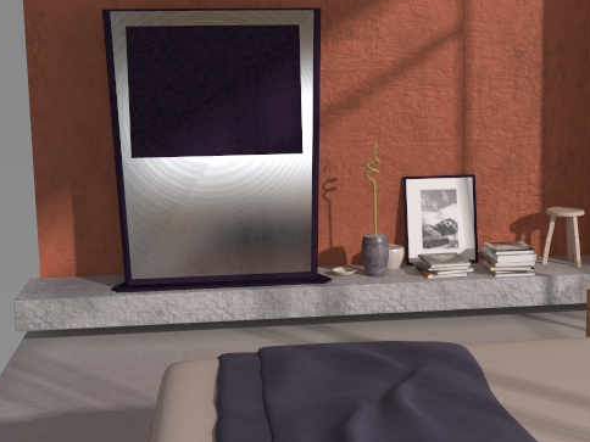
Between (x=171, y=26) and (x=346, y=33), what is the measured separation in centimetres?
111

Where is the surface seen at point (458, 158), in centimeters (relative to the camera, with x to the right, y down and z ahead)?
(103, -39, 675)

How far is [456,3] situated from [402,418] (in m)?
4.09

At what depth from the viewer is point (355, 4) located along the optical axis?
654 cm

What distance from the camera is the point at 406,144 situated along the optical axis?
22.0ft

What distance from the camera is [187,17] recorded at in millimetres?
6100

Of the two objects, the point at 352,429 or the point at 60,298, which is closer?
the point at 352,429

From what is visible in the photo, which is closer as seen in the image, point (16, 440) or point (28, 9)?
point (16, 440)

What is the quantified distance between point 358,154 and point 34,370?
7.62ft

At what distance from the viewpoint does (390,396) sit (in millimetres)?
3209

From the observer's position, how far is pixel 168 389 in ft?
11.6

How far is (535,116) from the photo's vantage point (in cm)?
674

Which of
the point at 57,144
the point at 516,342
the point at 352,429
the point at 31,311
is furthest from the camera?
the point at 57,144

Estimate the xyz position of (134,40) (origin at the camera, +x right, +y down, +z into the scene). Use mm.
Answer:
(-886, -1002, 6085)

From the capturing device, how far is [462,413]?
313 centimetres

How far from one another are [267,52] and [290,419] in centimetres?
339

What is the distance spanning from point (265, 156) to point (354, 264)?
1.03m

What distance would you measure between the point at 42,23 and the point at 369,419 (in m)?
4.13

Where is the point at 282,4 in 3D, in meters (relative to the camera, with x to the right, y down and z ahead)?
(-0.07, -1.30, 6.51)

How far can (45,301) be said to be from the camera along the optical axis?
240 inches

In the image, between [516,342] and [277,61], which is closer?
[516,342]

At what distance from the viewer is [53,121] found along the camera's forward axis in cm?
652

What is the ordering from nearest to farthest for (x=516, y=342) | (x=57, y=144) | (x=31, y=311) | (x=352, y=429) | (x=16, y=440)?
(x=352, y=429) → (x=516, y=342) → (x=16, y=440) → (x=31, y=311) → (x=57, y=144)
